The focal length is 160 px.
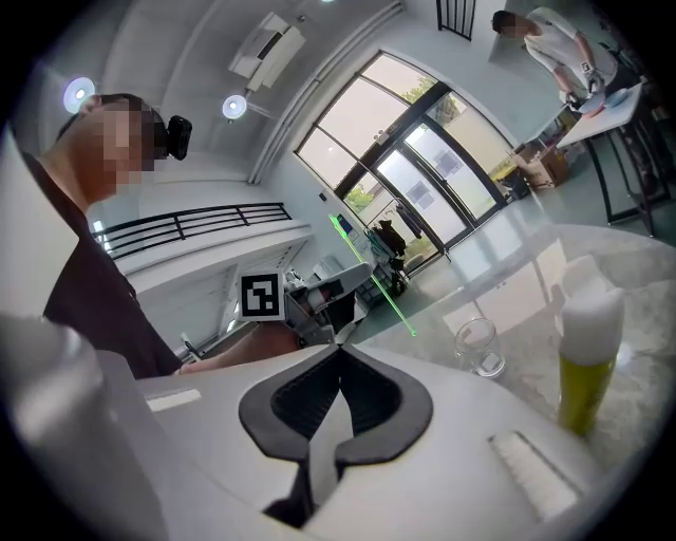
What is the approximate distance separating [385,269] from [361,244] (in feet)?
2.447

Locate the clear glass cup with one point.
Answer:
(477, 348)

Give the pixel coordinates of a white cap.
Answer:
(586, 354)

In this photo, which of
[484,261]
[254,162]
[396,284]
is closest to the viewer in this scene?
[484,261]

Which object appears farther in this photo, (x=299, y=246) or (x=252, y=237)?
(x=299, y=246)

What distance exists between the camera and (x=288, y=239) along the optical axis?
3.211 meters

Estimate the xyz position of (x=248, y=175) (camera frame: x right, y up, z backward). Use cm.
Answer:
(-252.9, 249.1, -369.5)

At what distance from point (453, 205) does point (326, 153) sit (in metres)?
3.059

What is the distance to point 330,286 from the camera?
0.209 meters

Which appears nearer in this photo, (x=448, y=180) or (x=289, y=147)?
(x=448, y=180)

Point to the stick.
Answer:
(376,281)

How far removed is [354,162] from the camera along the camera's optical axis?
3.184 m

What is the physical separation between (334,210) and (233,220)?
2.132m

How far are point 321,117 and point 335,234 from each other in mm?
3013

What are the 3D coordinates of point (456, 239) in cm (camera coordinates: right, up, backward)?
(235.8, 54.9, -280.4)

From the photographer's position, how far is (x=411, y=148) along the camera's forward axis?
263.0 centimetres

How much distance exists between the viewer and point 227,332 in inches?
193.52

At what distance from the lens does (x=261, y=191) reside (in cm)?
393.6

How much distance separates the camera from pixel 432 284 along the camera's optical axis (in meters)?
2.337

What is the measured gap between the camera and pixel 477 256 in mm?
1878
